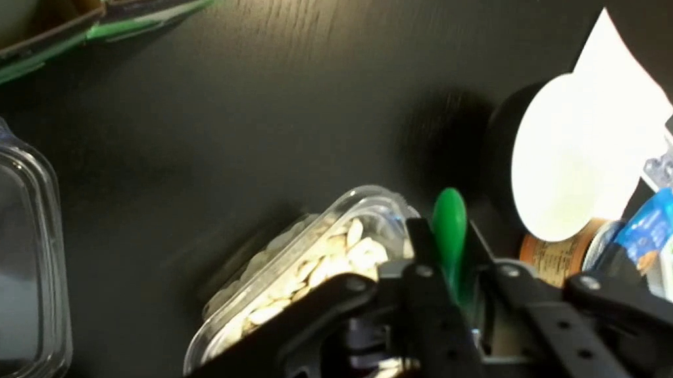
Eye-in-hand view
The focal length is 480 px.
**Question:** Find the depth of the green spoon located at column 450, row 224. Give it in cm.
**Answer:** 15.1 cm.

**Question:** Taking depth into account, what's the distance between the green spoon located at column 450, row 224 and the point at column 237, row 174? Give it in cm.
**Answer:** 16.3 cm.

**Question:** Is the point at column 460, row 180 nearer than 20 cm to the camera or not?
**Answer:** No.

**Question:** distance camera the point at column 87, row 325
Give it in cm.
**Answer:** 25.3 cm.

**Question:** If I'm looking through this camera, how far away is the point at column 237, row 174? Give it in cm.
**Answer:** 28.4 cm.

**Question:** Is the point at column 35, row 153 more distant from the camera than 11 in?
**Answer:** No.

